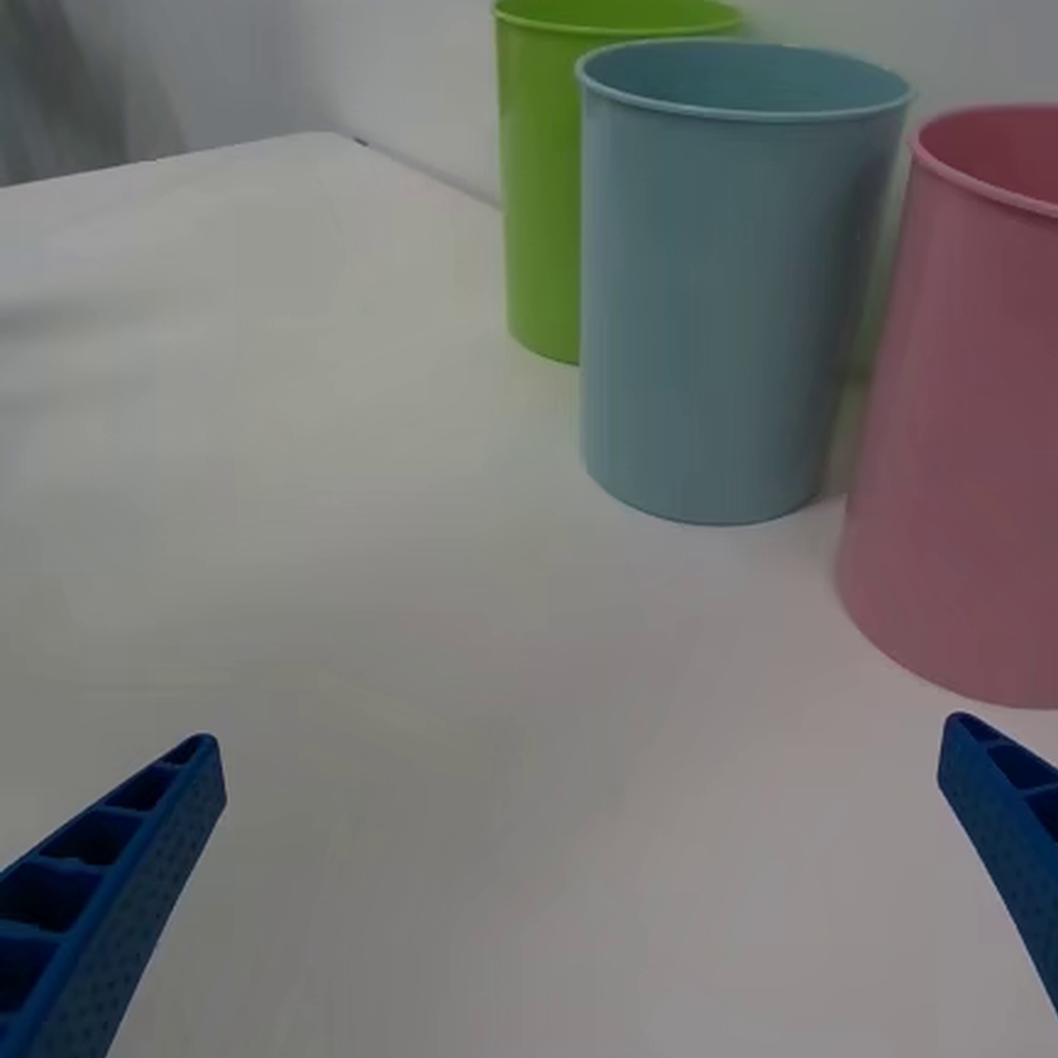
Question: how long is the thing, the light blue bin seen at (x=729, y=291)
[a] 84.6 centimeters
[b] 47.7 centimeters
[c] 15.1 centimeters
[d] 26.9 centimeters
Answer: d

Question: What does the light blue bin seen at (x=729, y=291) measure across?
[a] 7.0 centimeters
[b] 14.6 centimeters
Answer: b

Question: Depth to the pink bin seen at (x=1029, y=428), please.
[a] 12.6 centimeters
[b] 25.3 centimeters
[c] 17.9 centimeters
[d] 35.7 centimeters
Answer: d

